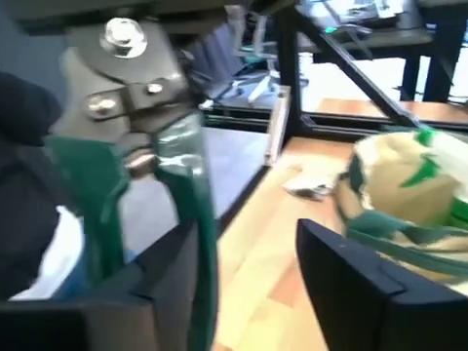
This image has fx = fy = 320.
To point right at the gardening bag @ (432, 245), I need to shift 0.149 metres to the right and 0.078 metres down.
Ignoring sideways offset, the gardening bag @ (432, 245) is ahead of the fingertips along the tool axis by 0.110 metres.
